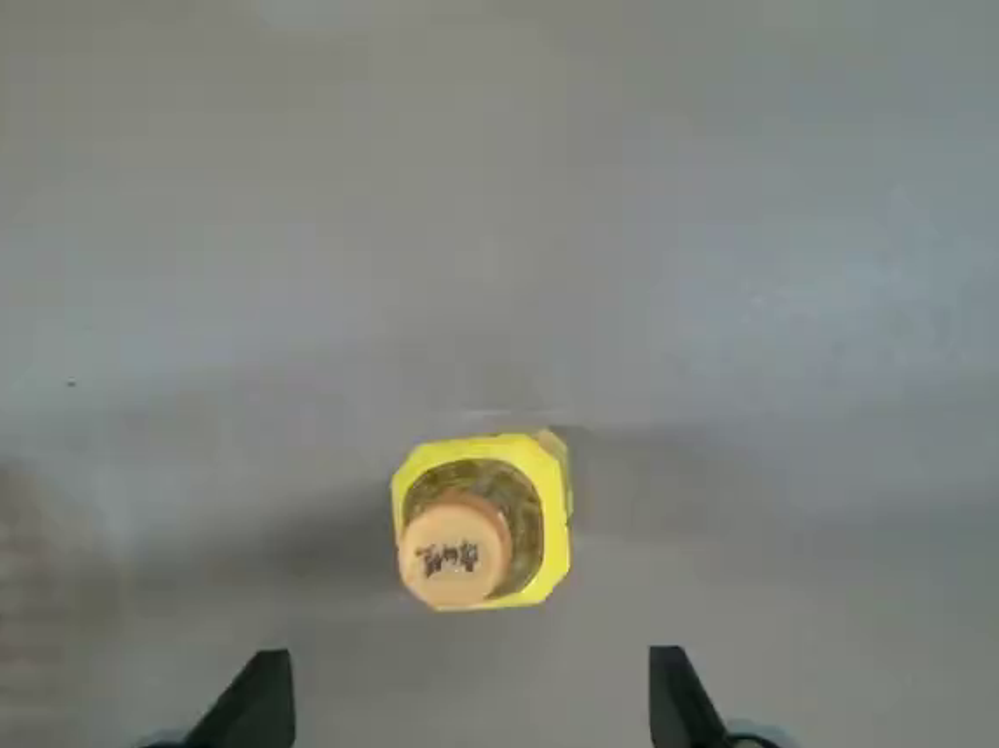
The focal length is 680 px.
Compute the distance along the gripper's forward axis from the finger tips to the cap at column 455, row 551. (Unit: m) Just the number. 0.030
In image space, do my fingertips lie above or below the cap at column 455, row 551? Below.
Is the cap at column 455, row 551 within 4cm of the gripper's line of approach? Yes.
